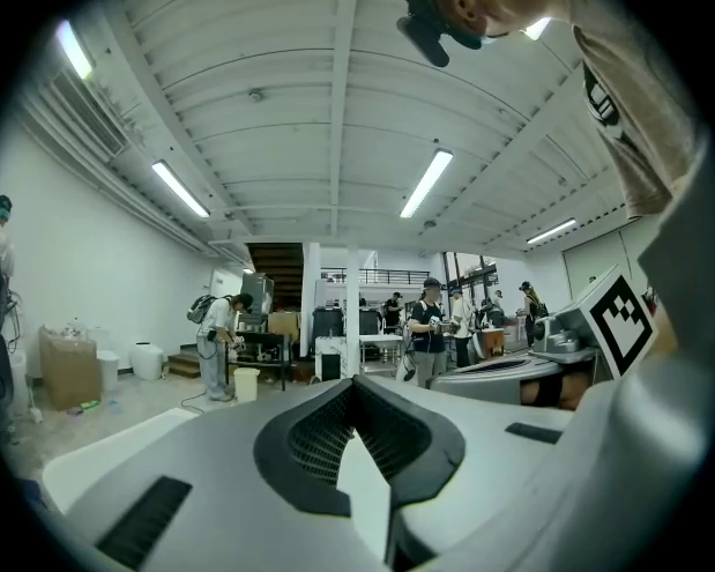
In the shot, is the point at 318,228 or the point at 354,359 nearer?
the point at 354,359

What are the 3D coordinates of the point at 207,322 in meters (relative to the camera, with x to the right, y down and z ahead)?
(-1.819, 0.442, 1.698)

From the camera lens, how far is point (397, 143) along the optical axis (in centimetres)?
157.5

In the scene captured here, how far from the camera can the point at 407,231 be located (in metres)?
3.57

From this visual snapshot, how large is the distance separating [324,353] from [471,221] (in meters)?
3.62

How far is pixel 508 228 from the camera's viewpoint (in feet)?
10.07

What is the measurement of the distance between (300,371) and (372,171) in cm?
328.6

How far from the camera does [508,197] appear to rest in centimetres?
215.3

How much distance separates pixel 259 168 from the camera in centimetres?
178.9

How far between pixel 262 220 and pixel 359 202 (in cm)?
185.7

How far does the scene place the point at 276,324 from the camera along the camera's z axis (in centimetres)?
288.9

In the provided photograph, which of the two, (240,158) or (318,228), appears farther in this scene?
(318,228)

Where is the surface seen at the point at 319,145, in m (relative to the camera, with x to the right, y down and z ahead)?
(-0.416, -1.556, 1.595)

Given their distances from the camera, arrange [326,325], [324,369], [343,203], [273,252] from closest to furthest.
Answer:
[324,369] < [343,203] < [326,325] < [273,252]

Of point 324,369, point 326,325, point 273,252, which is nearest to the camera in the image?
point 324,369

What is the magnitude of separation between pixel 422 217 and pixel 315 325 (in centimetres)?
287.4

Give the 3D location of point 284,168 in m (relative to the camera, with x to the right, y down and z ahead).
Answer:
(-0.912, -1.491, 1.864)

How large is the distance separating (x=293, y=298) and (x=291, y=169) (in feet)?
11.43

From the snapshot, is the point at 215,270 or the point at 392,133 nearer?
the point at 392,133

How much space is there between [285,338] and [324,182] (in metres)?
2.48

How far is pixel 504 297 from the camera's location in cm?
479.9

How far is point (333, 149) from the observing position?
4.863 ft

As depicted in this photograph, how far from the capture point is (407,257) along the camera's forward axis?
5.17 metres
